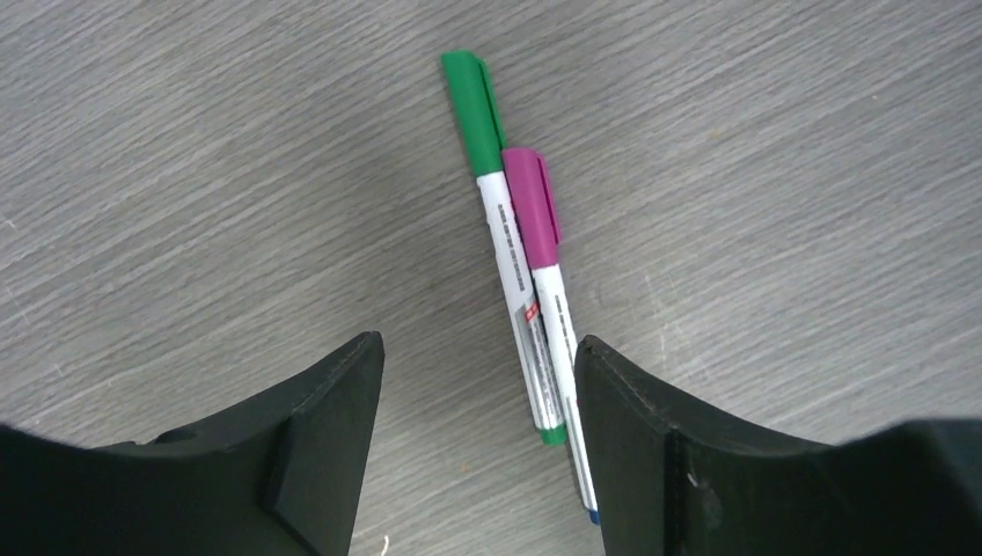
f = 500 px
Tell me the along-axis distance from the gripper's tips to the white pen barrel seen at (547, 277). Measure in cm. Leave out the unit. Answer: 3.0
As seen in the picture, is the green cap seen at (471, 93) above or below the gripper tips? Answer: above
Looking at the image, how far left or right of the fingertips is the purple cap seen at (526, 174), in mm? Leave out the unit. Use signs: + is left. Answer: -17
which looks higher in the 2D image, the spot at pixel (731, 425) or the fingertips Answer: the fingertips
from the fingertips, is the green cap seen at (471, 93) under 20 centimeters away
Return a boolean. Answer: true
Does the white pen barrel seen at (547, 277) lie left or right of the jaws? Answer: right
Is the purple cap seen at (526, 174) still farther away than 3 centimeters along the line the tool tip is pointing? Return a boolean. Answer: true
